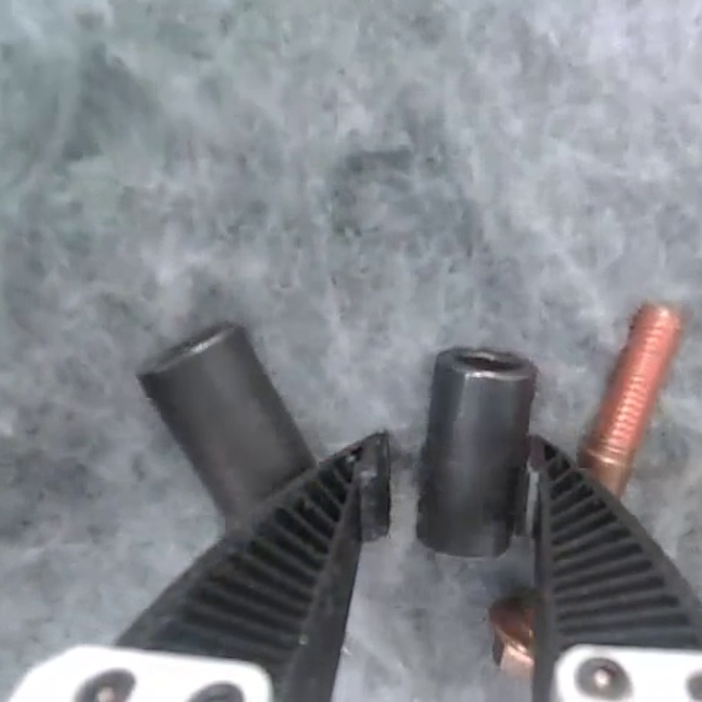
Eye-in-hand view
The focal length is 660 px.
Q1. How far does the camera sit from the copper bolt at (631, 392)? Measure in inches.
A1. 5.0 inches.

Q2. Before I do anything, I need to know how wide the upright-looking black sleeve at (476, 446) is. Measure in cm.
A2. 2.0 centimetres.

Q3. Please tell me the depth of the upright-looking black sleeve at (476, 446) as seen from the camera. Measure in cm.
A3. 12.1 centimetres.

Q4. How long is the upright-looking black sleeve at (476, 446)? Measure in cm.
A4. 3.9 centimetres.

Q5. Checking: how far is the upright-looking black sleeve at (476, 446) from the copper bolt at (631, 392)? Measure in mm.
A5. 32 millimetres.

